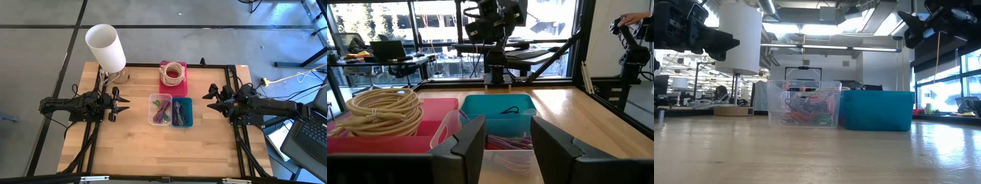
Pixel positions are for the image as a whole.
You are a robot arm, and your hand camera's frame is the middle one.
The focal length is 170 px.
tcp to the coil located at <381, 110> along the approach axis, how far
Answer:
19.5 centimeters
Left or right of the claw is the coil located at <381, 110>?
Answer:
left
